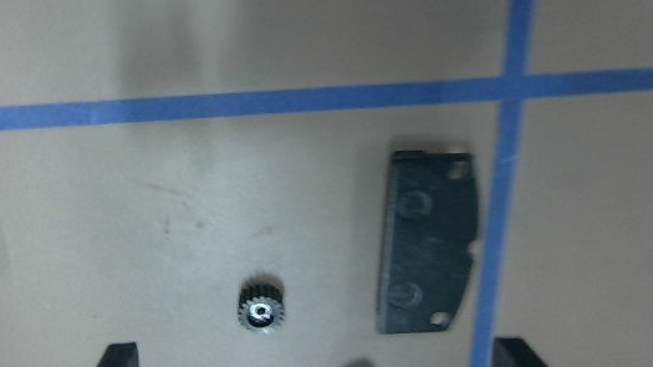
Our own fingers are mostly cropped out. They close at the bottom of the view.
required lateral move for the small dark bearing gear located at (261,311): left
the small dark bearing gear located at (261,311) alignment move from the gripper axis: 0.02 metres left, 0.04 metres down
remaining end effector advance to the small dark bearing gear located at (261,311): 0.11 metres
